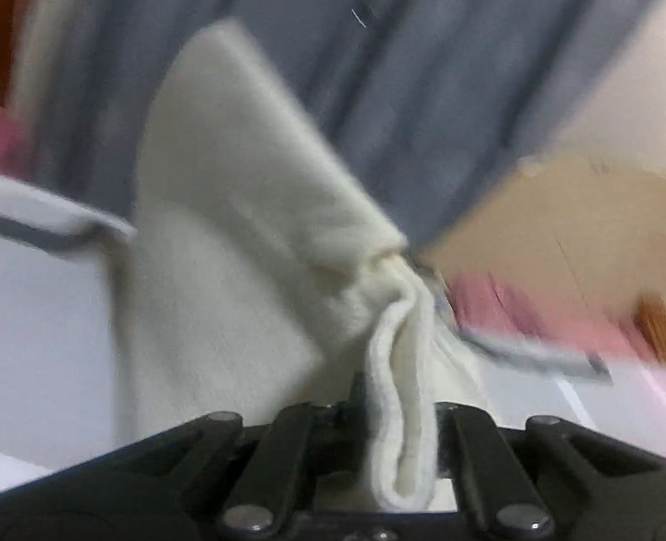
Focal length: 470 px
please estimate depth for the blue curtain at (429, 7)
The camera is 984 mm from the blue curtain at (429, 7).
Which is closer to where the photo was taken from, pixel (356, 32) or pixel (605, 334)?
Pixel (356, 32), it seems.
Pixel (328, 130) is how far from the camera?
Roughly 1139 mm.
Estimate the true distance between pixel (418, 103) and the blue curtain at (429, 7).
Estimated: 250 mm.
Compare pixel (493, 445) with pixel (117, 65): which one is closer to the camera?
Pixel (493, 445) is nearer.
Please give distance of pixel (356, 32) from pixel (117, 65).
About 582 mm.
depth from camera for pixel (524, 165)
Roughly 1183 mm from the viewpoint.
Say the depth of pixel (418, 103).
Approximately 1091 mm.
